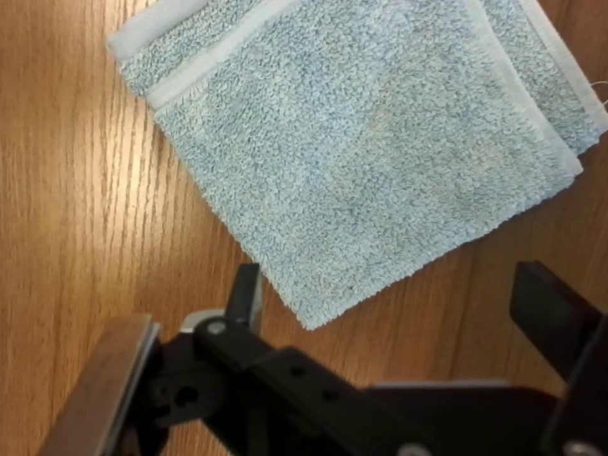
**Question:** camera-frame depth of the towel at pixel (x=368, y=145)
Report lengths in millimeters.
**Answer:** Around 227 millimeters.

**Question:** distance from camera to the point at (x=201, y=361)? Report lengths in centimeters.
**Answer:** That's 11 centimeters.

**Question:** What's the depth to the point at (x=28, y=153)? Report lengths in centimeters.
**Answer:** The depth is 24 centimeters.

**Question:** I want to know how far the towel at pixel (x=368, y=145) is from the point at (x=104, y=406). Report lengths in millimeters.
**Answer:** It comes to 173 millimeters.

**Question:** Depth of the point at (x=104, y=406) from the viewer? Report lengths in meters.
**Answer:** It's 0.09 meters away.

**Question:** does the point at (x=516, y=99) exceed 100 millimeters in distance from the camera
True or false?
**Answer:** True

